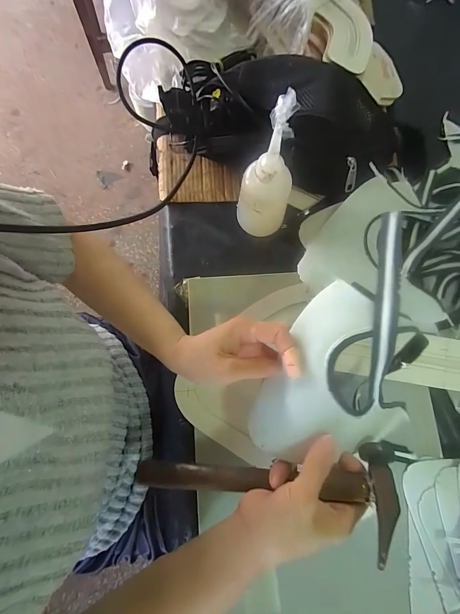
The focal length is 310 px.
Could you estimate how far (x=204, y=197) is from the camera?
447 millimetres

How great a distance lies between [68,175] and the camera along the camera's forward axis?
4.128ft

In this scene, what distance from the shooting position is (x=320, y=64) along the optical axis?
1.357 ft

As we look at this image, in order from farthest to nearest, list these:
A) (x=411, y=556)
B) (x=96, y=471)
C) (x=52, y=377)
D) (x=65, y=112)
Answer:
(x=65, y=112) > (x=411, y=556) > (x=96, y=471) > (x=52, y=377)

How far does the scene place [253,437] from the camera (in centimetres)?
29.8

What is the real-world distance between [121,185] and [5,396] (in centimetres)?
122.1

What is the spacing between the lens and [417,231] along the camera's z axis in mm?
423

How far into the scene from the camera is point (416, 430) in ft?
1.224

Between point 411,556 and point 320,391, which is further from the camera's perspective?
point 411,556

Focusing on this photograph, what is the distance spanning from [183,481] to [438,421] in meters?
0.322

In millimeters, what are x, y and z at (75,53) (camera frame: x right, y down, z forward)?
(-681, -1112, 1351)

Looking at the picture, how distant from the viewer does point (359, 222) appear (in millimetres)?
402

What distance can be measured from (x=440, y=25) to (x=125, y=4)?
0.536 meters

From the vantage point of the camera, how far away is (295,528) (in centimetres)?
23.6

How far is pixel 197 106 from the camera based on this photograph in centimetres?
42.5

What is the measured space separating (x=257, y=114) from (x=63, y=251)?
296 mm

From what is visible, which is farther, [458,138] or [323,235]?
[458,138]

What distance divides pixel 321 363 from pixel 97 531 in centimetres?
36.2

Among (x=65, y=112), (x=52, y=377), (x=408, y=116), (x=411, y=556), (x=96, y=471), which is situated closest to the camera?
(x=52, y=377)

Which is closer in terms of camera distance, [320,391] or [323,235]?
[320,391]

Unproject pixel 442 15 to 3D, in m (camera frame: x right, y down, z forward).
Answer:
(0.379, -0.518, 0.547)

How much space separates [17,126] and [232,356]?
1.574 m

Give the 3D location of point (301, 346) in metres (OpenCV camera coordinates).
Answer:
(0.068, 0.037, 0.289)
